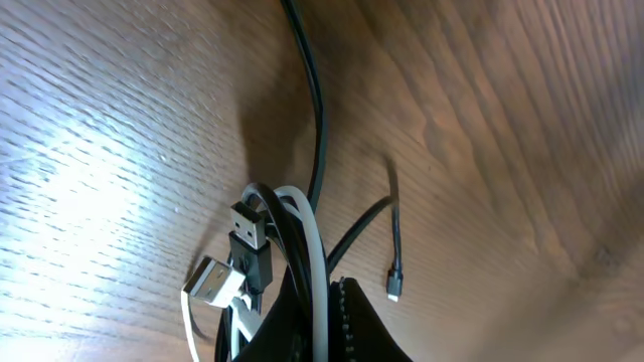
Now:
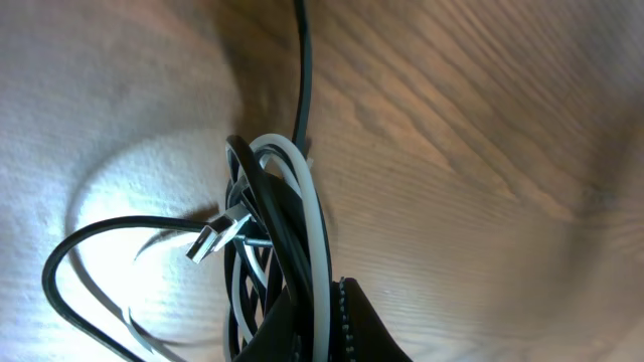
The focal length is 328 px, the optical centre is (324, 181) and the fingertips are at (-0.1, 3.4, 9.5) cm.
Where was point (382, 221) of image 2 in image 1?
[410, 248]
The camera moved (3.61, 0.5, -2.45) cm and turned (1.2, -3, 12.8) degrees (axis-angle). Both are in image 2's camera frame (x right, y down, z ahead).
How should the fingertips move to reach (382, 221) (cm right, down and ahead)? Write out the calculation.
Match in image 1: (410, 248)
Lens distortion: small
Corrected for the turn = (410, 248) rotated by (-1.2, 3, -12.8) degrees = (443, 233)
Shift in x = 443 - 382 = 61 px
Pixels from centre = 443 - 324 = 119 px
Depth = (focal length * move right - pixels from centre * move ahead) / shift = (328 * 3.61 - 119 * (-2.45)) / 61 = (1184.08 - (-291.55)) / 61 = 1475.63 / 61 = 24.2 cm
Right of the camera = (x - centre x) * depth / focal length = (382 - 324) * 24.2 / 328 = 4.3 cm
Down from the camera = (y - centre y) * depth / focal length = (221 - 181) * 24.2 / 328 = 3.0 cm
From the fingertips = (right, down, depth) - fingertips = (4.3, 3.0, 24.2) - (-0.1, 3.4, 9.5) = (4.4, -0.4, 14.7) cm
Would the fingertips close on that exact spot? no
